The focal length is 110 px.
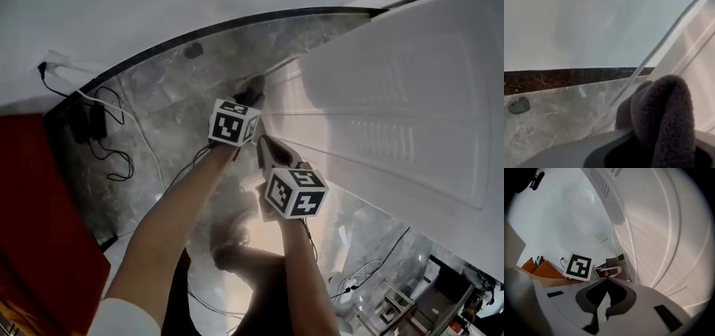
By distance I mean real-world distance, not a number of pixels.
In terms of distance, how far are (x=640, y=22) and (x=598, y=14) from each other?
0.607 feet

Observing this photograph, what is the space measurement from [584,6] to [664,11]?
0.354 meters

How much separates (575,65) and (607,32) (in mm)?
165

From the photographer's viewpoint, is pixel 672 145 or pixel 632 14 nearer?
pixel 672 145

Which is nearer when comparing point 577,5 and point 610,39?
point 577,5

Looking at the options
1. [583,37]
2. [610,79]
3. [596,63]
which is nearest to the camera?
[583,37]

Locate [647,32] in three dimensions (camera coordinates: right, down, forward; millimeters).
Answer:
(163, -247, 457)

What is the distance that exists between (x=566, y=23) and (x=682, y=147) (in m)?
0.344

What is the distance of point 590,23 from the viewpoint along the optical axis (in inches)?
12.37

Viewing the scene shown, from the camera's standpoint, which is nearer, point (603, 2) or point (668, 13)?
point (603, 2)

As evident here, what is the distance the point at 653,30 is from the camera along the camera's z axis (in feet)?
1.533

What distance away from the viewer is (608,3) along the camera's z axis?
0.282 meters

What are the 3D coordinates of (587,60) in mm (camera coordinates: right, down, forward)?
(-84, -87, 428)

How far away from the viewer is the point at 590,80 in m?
0.528

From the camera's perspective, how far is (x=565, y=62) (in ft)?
1.266

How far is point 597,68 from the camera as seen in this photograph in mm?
493

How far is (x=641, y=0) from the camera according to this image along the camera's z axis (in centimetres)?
30.7

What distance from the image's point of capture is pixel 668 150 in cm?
5.8

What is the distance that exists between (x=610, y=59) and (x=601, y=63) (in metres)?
0.042

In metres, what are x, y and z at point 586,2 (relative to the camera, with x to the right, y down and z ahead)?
(-0.076, -0.205, 0.258)

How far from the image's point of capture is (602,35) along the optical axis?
369mm

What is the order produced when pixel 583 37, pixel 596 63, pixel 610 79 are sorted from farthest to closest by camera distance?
1. pixel 610 79
2. pixel 596 63
3. pixel 583 37

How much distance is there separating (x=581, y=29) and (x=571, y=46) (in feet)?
0.206
